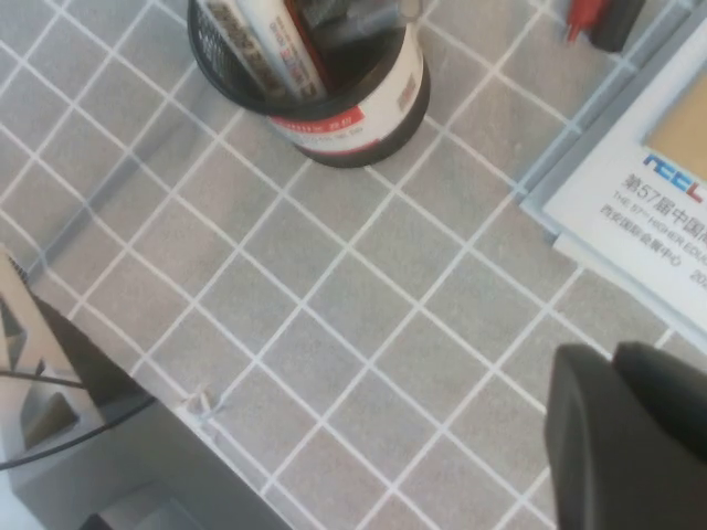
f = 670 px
Question: Estimate how far the point at (x=206, y=219) lies from the point at (x=277, y=481) in the physical scene. Report lengths in mm.
Answer: 145

Question: What depth would a depth sensor at the camera report for the point at (x=349, y=191) in mm?
Answer: 348

Question: What is the distance between the camera and the point at (x=34, y=254) in mm?
Answer: 391

Question: Report the depth value at the point at (x=277, y=481). Report lengths in mm.
Answer: 344

